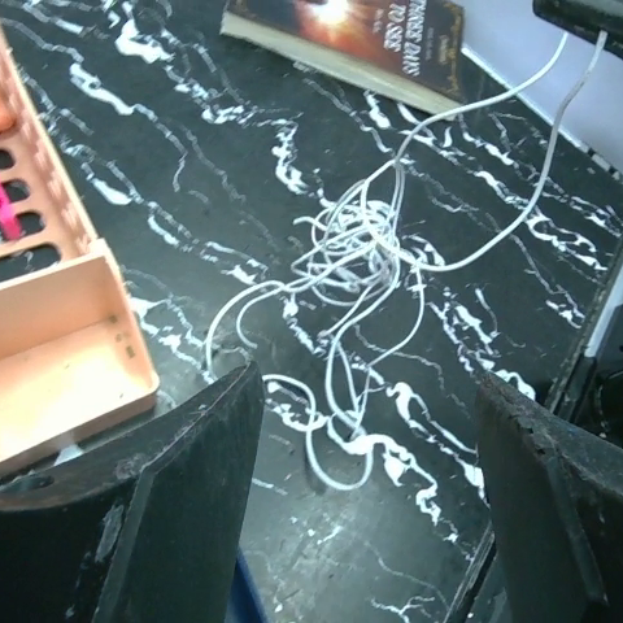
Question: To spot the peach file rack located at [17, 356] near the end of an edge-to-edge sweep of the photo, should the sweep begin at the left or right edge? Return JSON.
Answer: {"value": "right"}

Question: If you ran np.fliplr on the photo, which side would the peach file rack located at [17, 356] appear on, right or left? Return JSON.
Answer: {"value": "right"}

